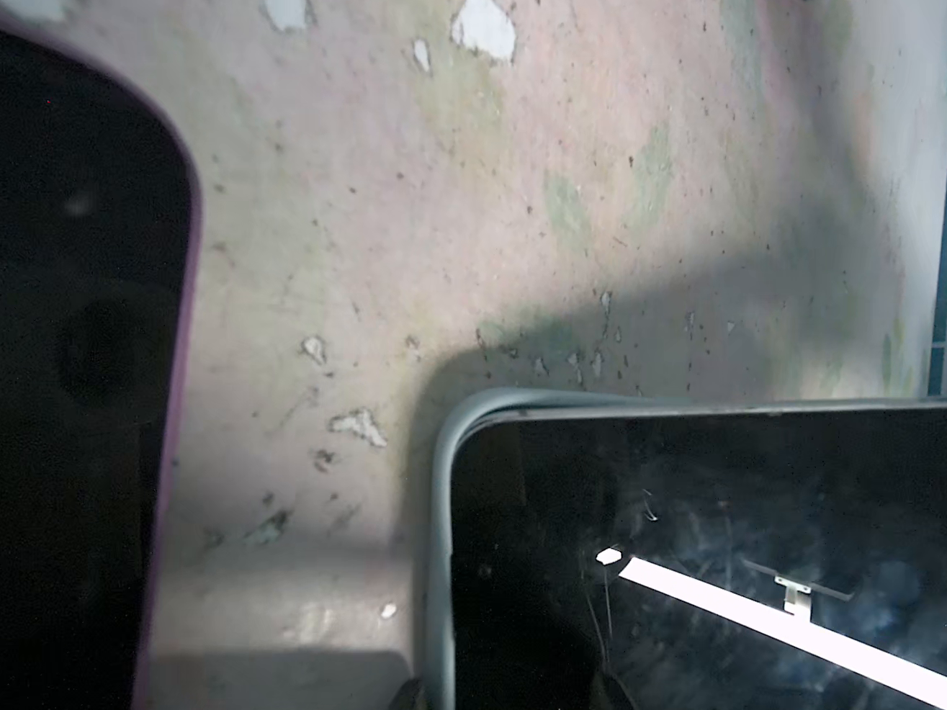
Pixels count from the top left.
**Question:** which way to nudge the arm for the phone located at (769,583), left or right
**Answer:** Confirmed: right.

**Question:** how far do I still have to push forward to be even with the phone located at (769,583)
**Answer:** About 0.5in.

